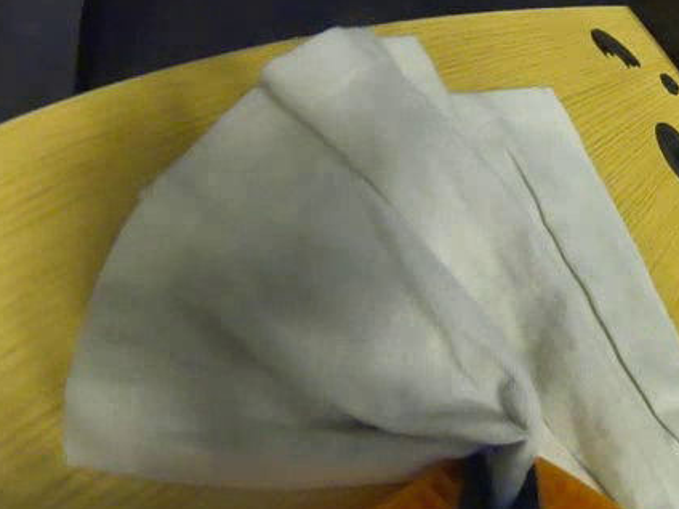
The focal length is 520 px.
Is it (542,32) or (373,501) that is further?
(542,32)

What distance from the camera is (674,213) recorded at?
25.2 cm

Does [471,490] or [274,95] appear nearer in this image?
[471,490]

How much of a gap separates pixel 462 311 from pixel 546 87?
0.154 meters

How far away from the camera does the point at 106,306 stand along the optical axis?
114 mm

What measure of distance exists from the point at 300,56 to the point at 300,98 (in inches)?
0.67

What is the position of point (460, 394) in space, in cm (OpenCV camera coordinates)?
(3.1, 4.3, 13.1)

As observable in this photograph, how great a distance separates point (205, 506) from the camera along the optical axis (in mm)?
107

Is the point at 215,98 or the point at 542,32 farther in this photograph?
the point at 542,32

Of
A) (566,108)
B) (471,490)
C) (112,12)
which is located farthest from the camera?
(112,12)

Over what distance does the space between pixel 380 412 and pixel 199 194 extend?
0.253 feet

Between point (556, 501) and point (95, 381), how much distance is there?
0.110 metres

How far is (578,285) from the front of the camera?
17.6 centimetres

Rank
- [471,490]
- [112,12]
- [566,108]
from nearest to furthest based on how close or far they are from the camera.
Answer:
[471,490] < [566,108] < [112,12]

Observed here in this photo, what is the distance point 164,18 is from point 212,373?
46.8 centimetres

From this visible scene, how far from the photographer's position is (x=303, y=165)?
14.2 cm

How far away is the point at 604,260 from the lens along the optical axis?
7.43 inches

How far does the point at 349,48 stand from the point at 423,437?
0.134m

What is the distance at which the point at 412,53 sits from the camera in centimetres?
17.4

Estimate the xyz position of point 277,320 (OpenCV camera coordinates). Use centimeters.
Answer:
(-1.6, 1.8, 12.4)

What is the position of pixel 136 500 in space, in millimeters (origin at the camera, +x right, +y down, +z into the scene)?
(-53, 63, 102)

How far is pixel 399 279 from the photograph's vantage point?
137mm

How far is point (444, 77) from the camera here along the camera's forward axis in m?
0.198
